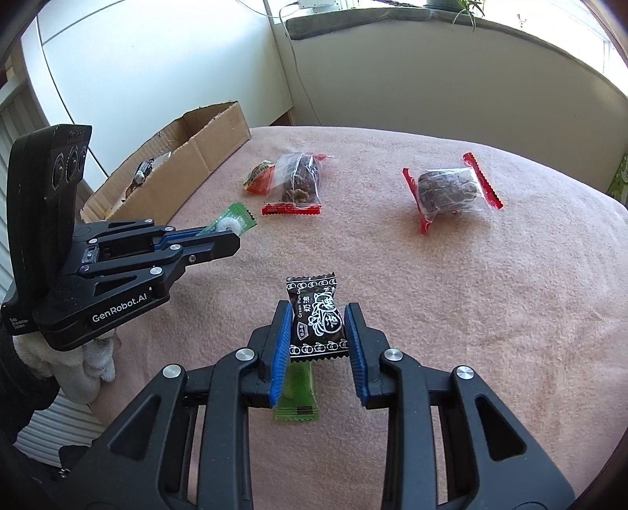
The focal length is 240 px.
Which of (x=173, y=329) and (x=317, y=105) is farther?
(x=317, y=105)

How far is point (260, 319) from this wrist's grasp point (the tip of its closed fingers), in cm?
4.4

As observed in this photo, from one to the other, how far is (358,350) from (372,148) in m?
0.228

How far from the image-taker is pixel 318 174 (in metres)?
0.215

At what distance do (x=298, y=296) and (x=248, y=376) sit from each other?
60 millimetres

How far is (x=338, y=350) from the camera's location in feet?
0.348

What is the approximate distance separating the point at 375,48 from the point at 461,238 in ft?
1.961

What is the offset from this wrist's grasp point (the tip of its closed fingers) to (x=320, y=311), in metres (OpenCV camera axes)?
(0.001, -0.005, -0.012)

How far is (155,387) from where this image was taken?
53 millimetres

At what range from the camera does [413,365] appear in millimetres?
70

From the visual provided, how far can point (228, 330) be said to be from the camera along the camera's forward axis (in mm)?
149

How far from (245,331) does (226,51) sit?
2.091 feet

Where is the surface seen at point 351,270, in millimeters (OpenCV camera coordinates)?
(24, 16, 163)

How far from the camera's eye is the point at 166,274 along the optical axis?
0.361 ft

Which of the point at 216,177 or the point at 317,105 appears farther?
the point at 317,105

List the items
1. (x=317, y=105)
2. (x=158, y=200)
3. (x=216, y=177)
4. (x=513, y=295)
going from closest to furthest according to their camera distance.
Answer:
(x=513, y=295), (x=158, y=200), (x=216, y=177), (x=317, y=105)

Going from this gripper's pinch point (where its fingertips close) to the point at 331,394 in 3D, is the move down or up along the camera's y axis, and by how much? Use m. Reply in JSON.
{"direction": "down", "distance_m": 0.044}

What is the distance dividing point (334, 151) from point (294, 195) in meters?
0.094

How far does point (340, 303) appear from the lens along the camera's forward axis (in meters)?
0.149

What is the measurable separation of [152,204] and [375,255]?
23.0cm

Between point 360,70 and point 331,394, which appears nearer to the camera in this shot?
point 331,394

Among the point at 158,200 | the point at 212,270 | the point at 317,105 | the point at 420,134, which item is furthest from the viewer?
the point at 317,105

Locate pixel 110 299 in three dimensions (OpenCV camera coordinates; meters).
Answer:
(-0.094, 0.024, 0.079)

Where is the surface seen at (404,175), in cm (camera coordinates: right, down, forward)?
(7.2, -5.8, 18.0)

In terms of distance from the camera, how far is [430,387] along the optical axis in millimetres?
63

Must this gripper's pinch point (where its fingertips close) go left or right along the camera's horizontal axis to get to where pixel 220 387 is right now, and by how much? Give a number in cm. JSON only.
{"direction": "left", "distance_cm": 2.9}

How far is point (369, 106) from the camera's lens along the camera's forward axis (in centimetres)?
60.3
